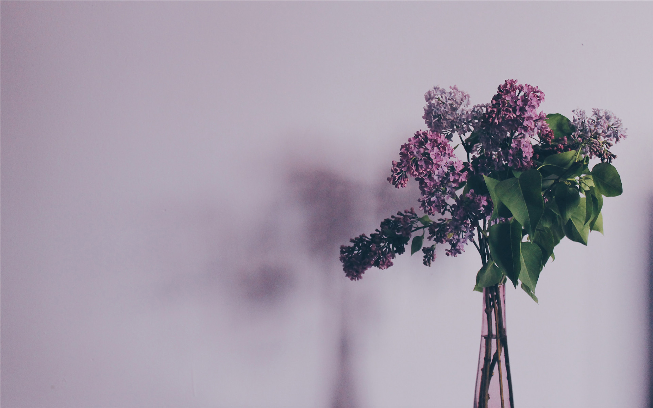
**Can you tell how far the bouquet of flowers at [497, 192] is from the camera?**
The range from the camera to the bouquet of flowers at [497, 192] is 57.1 centimeters.

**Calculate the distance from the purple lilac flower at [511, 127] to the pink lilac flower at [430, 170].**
The 3D distance between the purple lilac flower at [511, 127] and the pink lilac flower at [430, 170] comes to 12.1 centimeters.

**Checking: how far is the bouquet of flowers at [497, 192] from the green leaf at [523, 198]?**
The distance from the bouquet of flowers at [497, 192] to the green leaf at [523, 198] is 3.3 centimeters.

